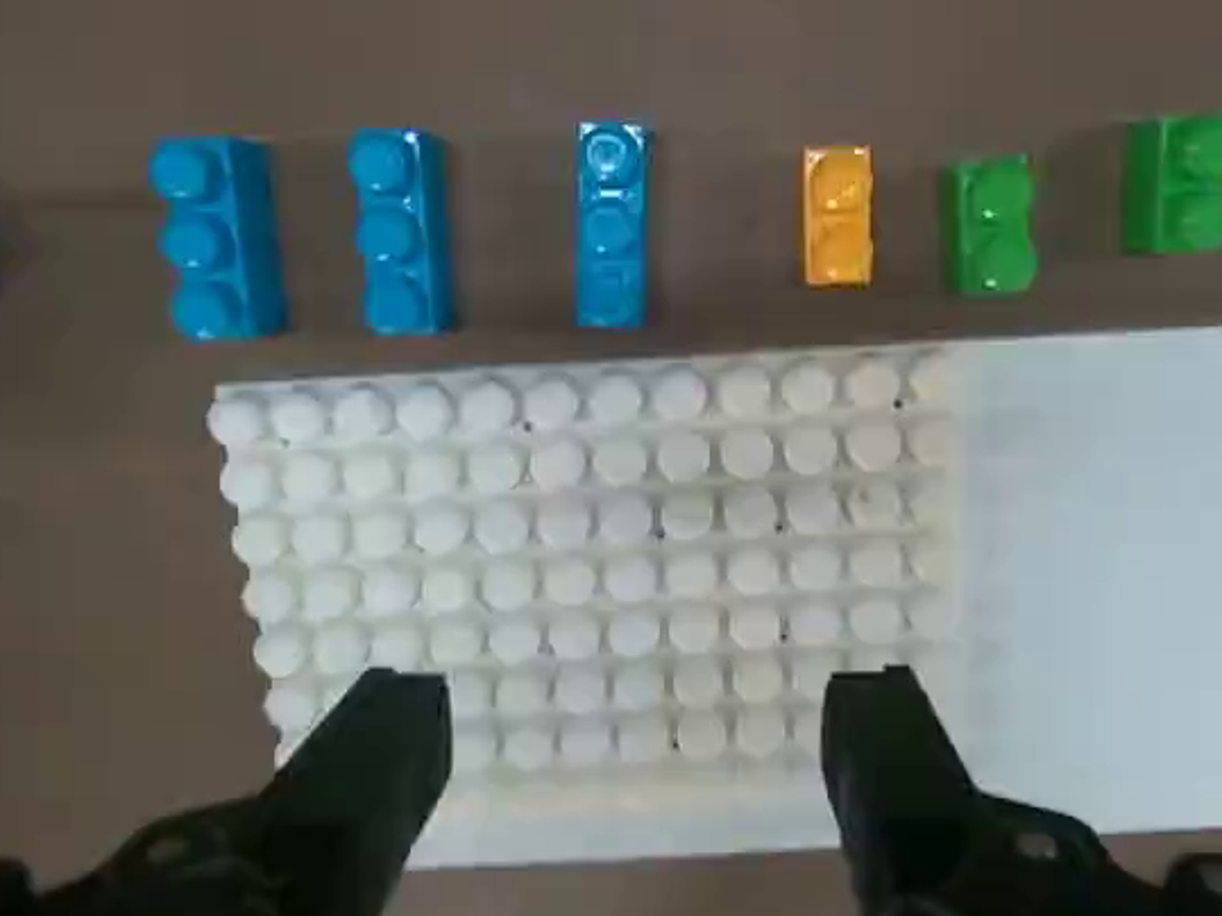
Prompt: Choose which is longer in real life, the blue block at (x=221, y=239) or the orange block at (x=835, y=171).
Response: blue block

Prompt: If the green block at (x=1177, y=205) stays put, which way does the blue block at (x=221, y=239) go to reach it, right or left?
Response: right

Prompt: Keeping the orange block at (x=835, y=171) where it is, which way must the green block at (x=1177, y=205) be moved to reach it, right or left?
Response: left

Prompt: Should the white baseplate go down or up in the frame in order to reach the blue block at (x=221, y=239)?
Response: up

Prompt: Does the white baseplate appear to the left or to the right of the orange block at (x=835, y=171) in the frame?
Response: left

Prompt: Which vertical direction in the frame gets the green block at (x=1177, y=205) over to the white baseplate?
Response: down

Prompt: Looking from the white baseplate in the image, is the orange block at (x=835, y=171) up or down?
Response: up

